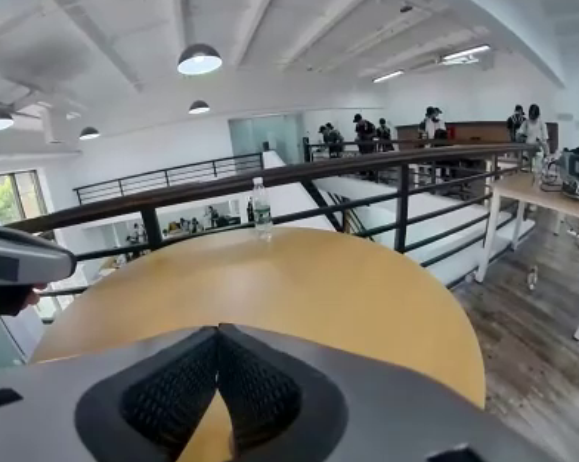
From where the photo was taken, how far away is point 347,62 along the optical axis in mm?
5831

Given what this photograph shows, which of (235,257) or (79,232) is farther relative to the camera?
(79,232)

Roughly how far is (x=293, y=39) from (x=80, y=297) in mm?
6010

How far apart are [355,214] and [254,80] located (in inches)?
167.87

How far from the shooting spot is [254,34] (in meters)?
3.71

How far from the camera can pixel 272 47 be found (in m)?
4.44

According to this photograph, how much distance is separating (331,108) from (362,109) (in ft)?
3.85

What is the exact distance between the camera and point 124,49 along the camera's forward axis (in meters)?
2.52

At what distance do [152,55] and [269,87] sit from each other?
3163 mm

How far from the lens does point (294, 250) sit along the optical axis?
0.76 meters

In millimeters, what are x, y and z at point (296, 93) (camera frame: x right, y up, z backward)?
(362, 3829, -5734)

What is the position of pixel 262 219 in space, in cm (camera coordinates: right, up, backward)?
(-9.8, 4.3, -81.7)

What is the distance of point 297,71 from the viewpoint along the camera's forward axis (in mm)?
5506

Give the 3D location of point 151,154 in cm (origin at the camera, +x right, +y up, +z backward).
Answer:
(-343.7, 197.5, -468.8)

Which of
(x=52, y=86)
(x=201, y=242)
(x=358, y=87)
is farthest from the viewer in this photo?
(x=358, y=87)

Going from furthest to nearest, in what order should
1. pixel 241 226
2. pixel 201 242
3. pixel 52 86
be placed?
1. pixel 52 86
2. pixel 241 226
3. pixel 201 242

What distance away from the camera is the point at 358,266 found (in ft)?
2.13

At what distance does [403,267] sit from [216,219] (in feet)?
20.00

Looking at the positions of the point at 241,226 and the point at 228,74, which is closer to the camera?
the point at 241,226

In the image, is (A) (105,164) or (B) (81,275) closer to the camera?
(B) (81,275)

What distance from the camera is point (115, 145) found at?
4.21 metres

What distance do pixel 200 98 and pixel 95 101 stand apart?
2776mm

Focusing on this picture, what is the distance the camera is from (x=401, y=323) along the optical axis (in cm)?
43.9
